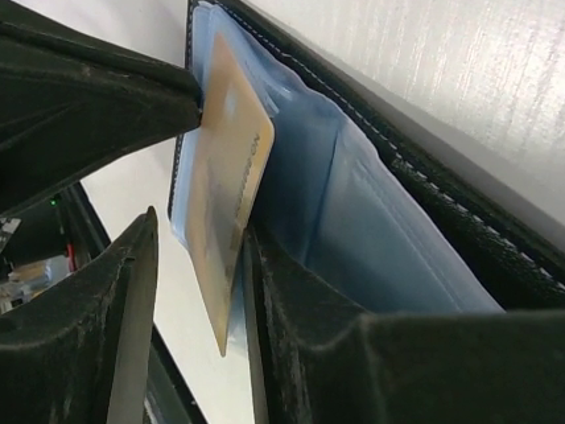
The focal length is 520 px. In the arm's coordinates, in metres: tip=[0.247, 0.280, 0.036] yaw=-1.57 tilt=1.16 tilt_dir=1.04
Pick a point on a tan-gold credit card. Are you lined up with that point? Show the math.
Tan-gold credit card: at (235, 140)
Going straight down, the gripper lands at: (214, 222)
Error right in the picture ≈ 0.011 m
Error up in the picture ≈ 0.028 m
Picture right, in the arm's axes = (cos(yaw), sin(yaw)) = (cos(-1.57), sin(-1.57)) = (0.001, -1.000)
Picture up, in the arm's axes = (-sin(yaw), cos(yaw)) = (1.000, 0.001)
Move = error right × picture right + error up × picture up = 0.011 × (0.001, -1.000) + 0.028 × (1.000, 0.001) = (0.028, -0.011) m
Goal = tip + move = (0.247, 0.280) + (0.028, -0.011) = (0.275, 0.269) m
Length of the move = √(0.028² + (-0.011)²) = 0.030 m
Lined up (within 0.02 m)? 0.030 ≥ 0.02, so no
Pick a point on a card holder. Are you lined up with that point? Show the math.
Card holder: at (520, 267)
Going straight down, the gripper lands at: (214, 222)
Error right in the picture ≈ 0.080 m
Error up in the picture ≈ 0.027 m (measured parallel to the ground, though from here the point appears below the landing spot)
Picture right, in the arm's axes = (cos(yaw), sin(yaw)) = (cos(-1.57), sin(-1.57)) = (0.001, -1.000)
Picture up, in the arm's axes = (-sin(yaw), cos(yaw)) = (1.000, 0.001)
Move = error right × picture right + error up × picture up = 0.080 × (0.001, -1.000) + 0.027 × (1.000, 0.001) = (0.027, -0.080) m
Goal = tip + move = (0.247, 0.280) + (0.027, -0.080) = (0.274, 0.200) m
Length of the move = √(0.027² + (-0.080)²) = 0.084 m
Lined up (within 0.02 m)? 0.084 ≥ 0.02, so no
